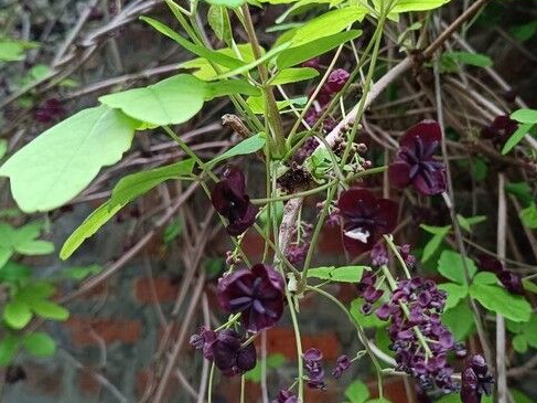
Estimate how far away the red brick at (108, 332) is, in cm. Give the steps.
Edges: (66, 326), (141, 326)
Real span ≈ 17.4 cm
Span in the image = 141 - 66 = 75 px
Focal length ≈ 690 px
Depth = focal length · real span / span in the image = 690 · 17.4 / 75 = 160.1 cm
